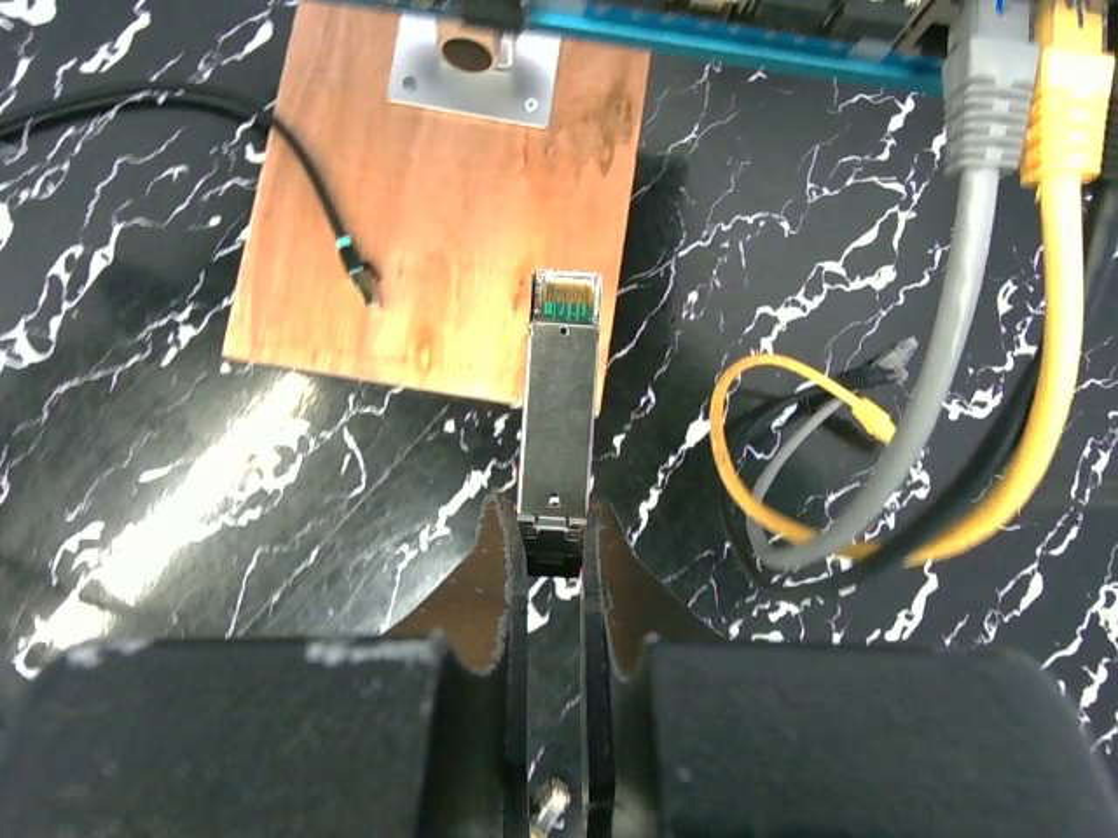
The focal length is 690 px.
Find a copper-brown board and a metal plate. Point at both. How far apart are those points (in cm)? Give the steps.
Copper-brown board: at (460, 205), depth ~ 41.3 cm
Metal plate: at (514, 95), depth ~ 42.1 cm
Offset across the image ~ 7.8 cm
Depth offset = 42.1 - 41.3 = 0.8 cm
Total distance = sqrt(offset across the image**2 + depth offset**2) = sqrt(7.8**2 + 0.8**2) = 7.8 cm
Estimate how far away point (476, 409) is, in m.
0.415
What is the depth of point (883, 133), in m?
0.463
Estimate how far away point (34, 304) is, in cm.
39.5
